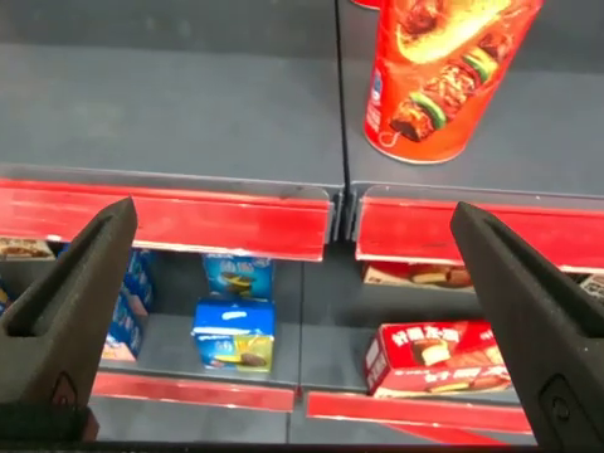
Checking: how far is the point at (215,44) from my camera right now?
337 millimeters
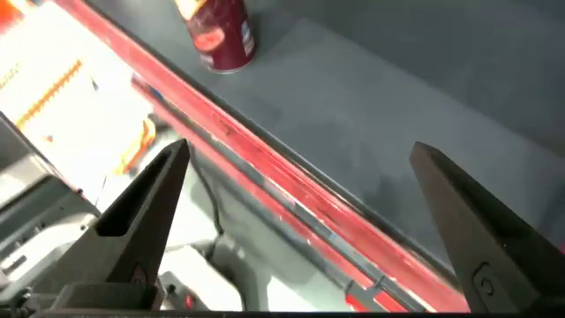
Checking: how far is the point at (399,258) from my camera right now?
241 millimeters
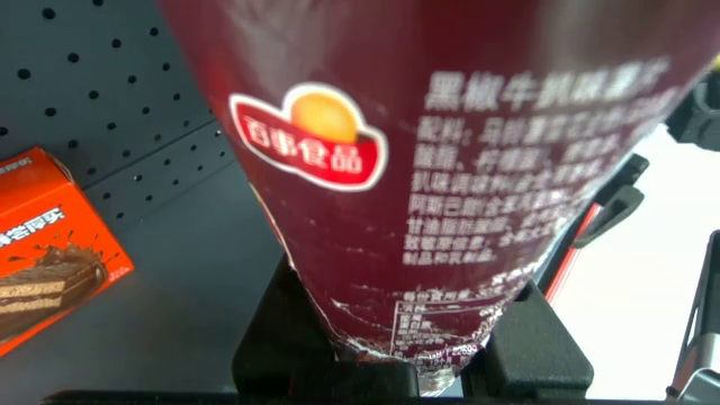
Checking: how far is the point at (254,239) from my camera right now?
313 millimeters
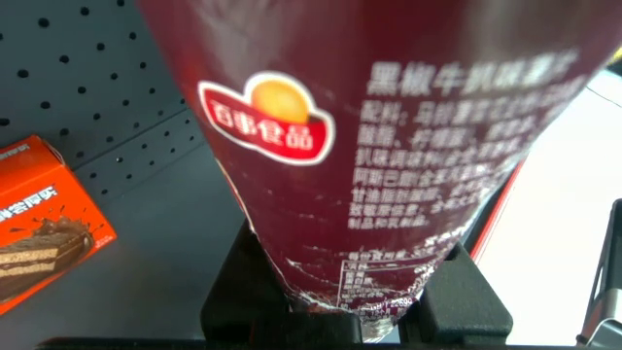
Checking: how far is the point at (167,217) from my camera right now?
303 millimeters
